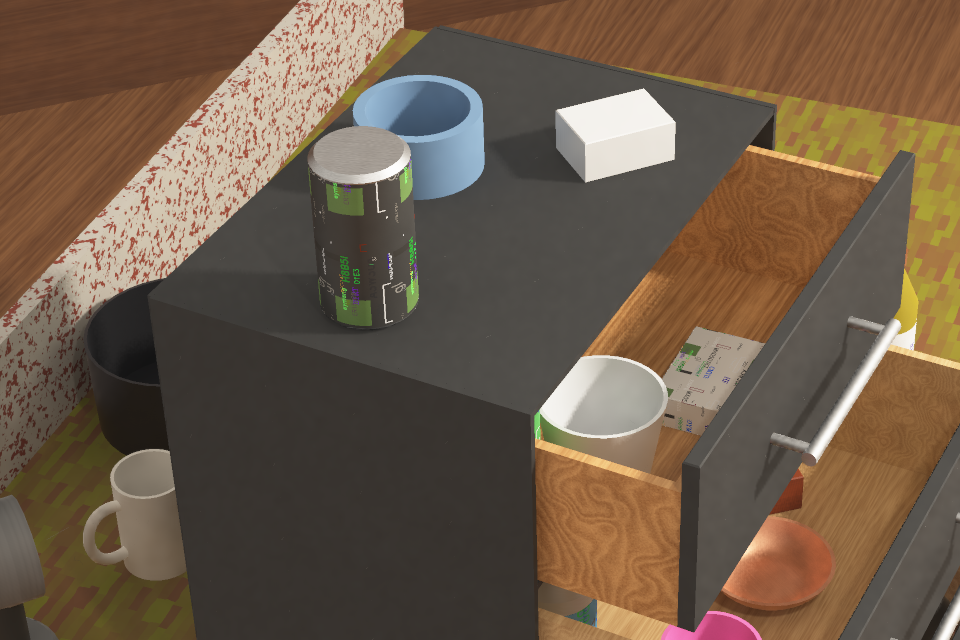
In this image, which is closer: the can @ (364, 227) or the mug @ (142, 518)? can
In this image, which is closer: pixel (390, 279) or pixel (773, 106)? pixel (390, 279)
In this image, which is closer: pixel (320, 537) or pixel (130, 559)? pixel (320, 537)
In this image, which is closer: pixel (957, 320) or pixel (802, 322)? pixel (802, 322)
